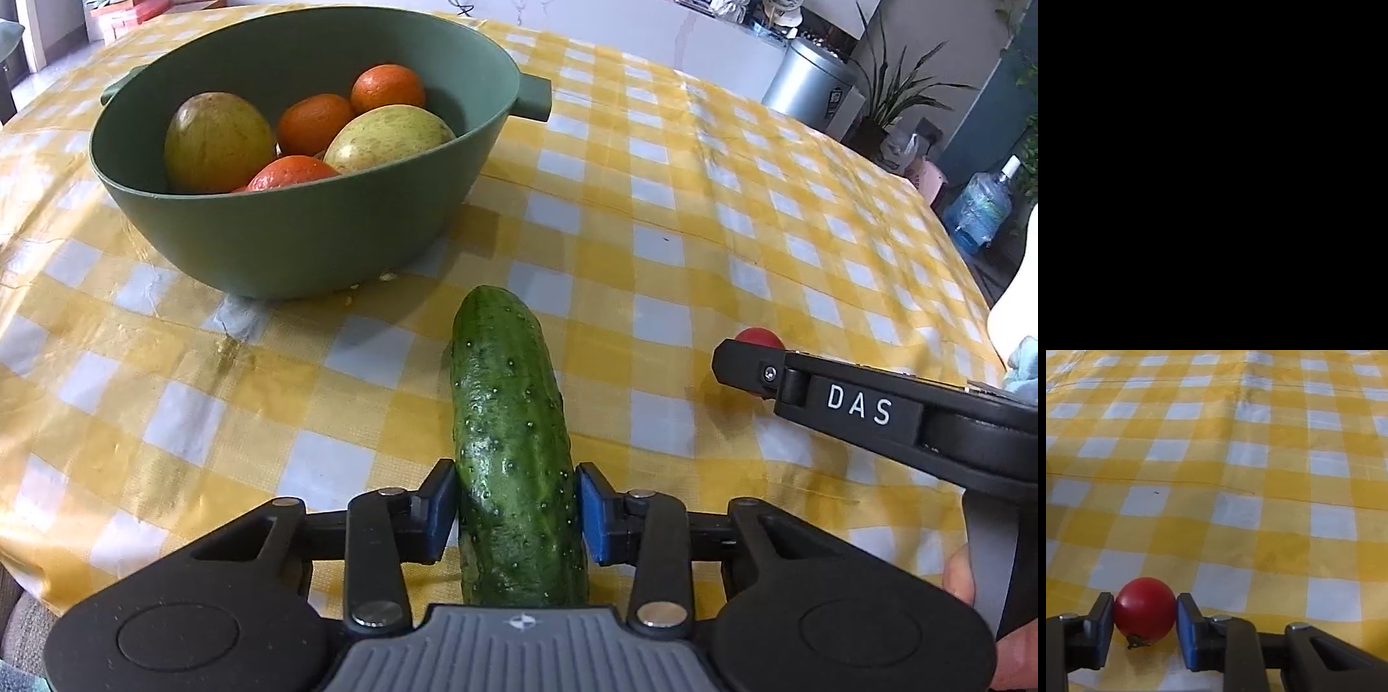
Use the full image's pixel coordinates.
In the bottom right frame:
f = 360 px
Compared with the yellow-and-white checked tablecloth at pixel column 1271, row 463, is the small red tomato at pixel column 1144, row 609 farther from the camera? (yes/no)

no

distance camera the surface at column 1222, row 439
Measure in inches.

10.8 inches

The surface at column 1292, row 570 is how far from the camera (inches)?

7.8 inches

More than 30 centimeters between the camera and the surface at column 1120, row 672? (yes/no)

no

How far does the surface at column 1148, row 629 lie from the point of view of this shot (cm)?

13.3 centimeters

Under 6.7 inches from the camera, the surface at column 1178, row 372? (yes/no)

no

